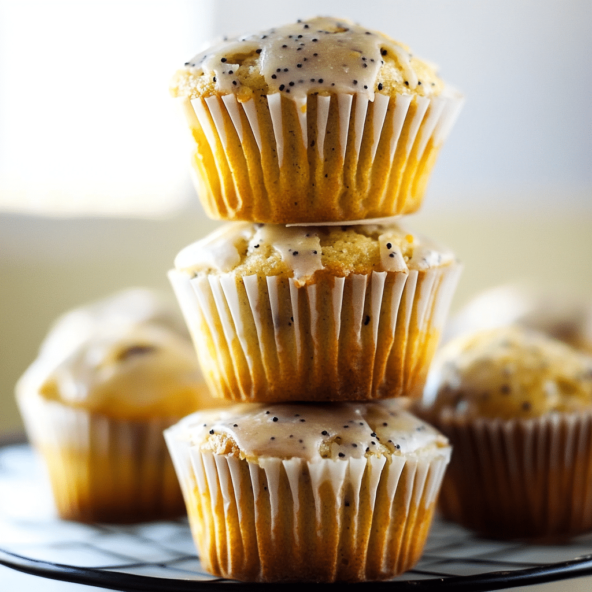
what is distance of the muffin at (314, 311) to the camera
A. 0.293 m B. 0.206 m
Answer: A.
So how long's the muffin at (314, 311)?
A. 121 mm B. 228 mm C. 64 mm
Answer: C.
